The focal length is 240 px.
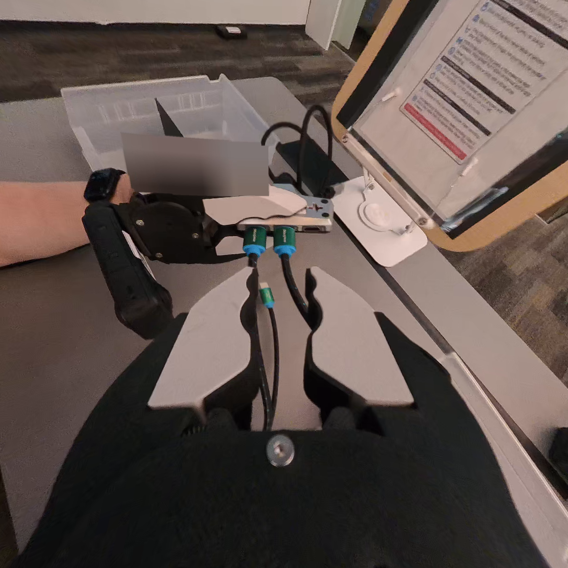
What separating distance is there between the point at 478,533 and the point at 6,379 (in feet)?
1.457

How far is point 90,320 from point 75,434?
13.8 centimetres

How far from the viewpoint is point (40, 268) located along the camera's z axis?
0.347m

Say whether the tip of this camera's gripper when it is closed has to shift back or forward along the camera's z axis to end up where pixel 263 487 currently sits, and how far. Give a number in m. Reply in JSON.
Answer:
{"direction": "back", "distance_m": 0.100}

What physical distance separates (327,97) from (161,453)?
281.3 centimetres

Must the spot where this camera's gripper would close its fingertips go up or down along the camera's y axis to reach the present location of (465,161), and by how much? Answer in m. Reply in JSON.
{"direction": "up", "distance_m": 0.157}

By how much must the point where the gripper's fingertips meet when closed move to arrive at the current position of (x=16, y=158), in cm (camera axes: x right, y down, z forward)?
(-46.7, -21.3, 27.2)

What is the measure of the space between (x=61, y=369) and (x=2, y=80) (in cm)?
227.2

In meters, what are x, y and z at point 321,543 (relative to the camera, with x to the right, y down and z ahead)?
(0.006, 0.042, 0.039)

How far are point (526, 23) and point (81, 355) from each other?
644mm

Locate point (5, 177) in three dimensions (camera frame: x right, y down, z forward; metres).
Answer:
(-0.464, -0.178, 0.397)

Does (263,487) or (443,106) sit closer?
(263,487)

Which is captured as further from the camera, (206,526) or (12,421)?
(12,421)

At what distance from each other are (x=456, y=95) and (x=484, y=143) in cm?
7.4

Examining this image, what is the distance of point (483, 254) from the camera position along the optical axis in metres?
1.655

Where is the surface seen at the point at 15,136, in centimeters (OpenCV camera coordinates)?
(-49.1, -26.9, 43.5)

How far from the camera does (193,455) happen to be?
49mm

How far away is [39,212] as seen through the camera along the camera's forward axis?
27.4 cm

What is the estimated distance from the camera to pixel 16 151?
0.422 m

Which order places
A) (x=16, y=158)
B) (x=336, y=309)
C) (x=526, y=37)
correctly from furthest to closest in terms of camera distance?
1. (x=16, y=158)
2. (x=526, y=37)
3. (x=336, y=309)

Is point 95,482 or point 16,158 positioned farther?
point 16,158

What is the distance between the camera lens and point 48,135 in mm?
451

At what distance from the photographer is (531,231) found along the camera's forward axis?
6.244 feet

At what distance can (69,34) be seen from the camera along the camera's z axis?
5.858 feet

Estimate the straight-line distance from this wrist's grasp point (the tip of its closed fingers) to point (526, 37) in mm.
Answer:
385

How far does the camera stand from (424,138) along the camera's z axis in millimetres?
342

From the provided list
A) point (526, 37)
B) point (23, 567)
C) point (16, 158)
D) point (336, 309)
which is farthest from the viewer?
point (16, 158)
